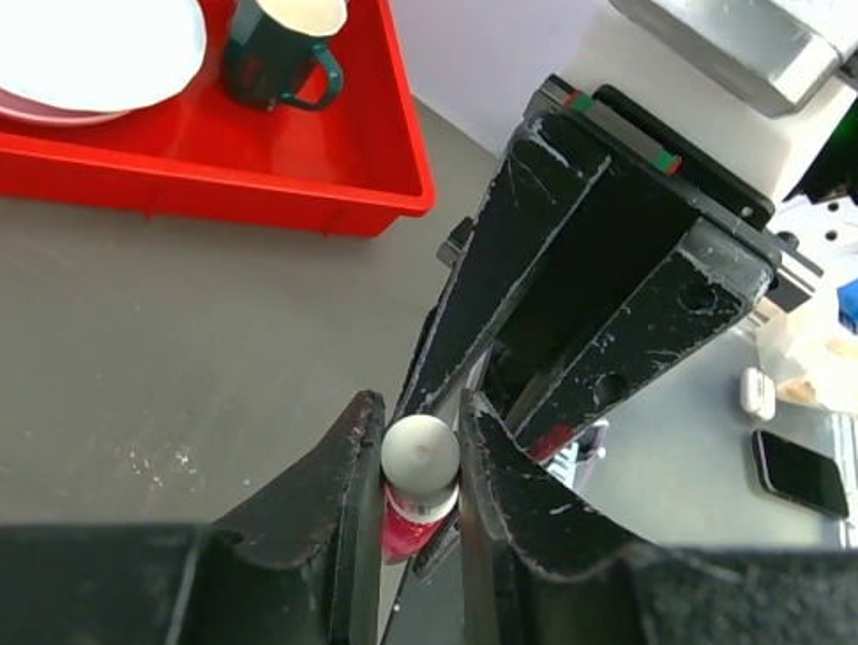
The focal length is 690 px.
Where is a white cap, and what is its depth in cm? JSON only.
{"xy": [421, 446], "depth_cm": 12.3}
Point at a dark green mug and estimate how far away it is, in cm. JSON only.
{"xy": [288, 16], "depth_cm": 53.1}
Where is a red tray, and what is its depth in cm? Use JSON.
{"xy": [343, 168], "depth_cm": 64.5}
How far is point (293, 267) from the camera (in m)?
0.573
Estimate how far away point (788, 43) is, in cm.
10.4
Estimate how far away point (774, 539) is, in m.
0.033
